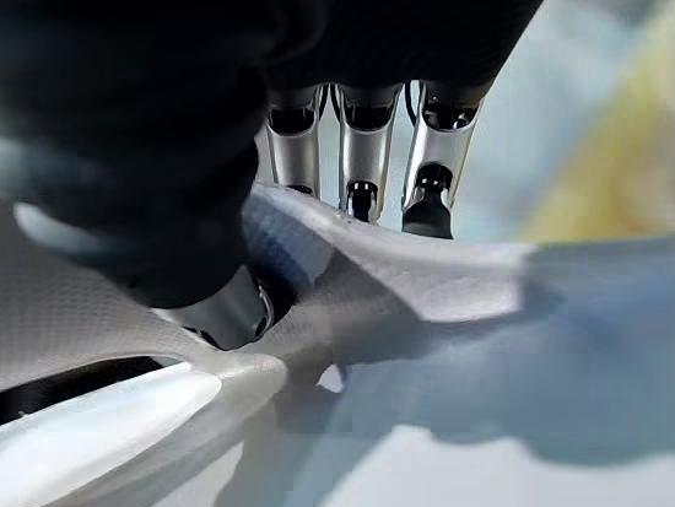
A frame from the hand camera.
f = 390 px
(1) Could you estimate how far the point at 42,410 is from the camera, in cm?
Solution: 13.6
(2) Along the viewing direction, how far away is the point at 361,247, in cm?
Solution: 10.9
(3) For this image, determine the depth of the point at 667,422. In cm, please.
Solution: 10.1
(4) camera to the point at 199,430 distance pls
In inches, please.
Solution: 5.1
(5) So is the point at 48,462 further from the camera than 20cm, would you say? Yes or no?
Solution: no
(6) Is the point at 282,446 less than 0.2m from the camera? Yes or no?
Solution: yes
